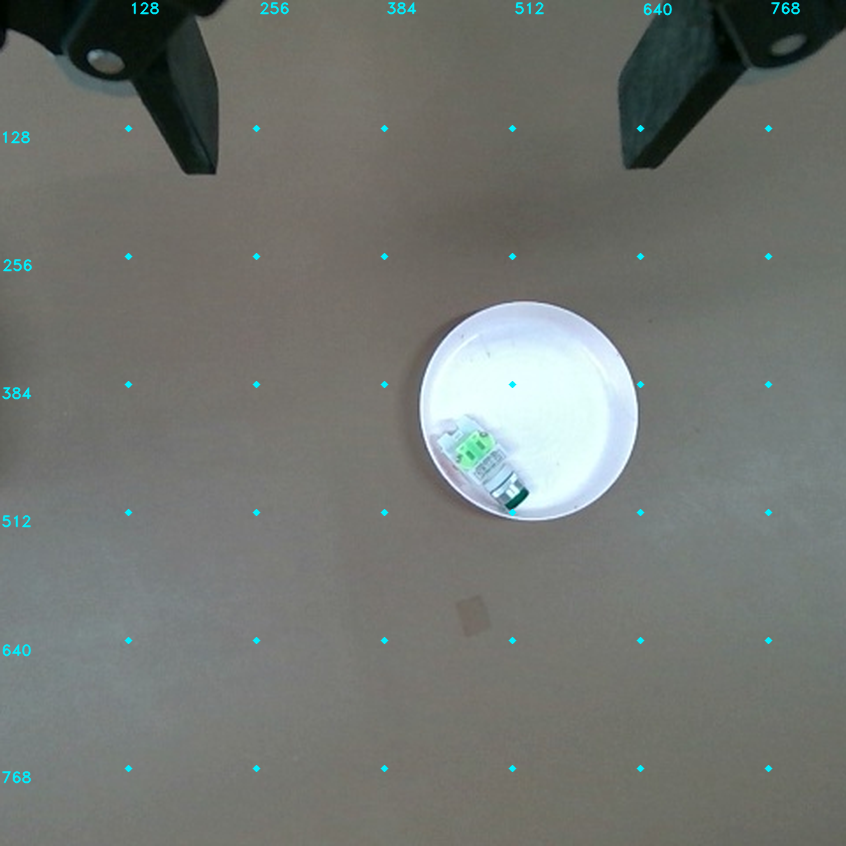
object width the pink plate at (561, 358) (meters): 0.185
